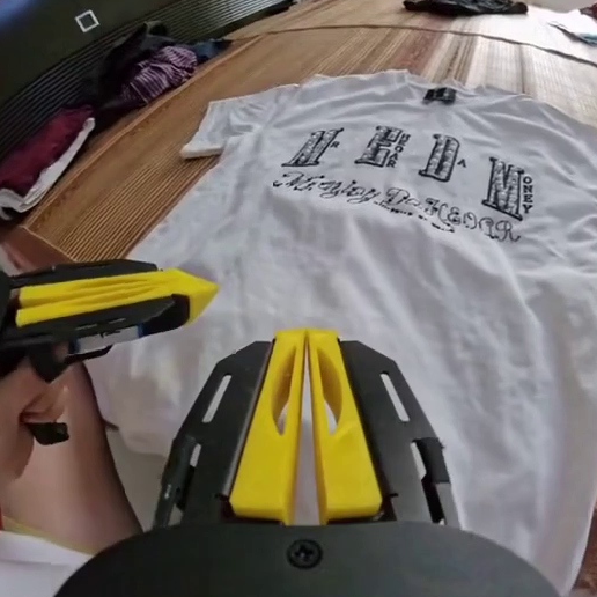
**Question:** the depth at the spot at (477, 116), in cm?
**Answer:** about 38.5cm

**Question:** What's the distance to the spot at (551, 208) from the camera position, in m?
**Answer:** about 0.277m

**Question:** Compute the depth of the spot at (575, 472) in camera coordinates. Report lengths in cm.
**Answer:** about 14.7cm

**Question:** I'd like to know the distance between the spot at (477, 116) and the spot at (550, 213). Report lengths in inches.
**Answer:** about 8.2in

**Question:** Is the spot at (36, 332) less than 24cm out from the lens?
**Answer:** yes

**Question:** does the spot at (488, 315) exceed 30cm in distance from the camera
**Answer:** no

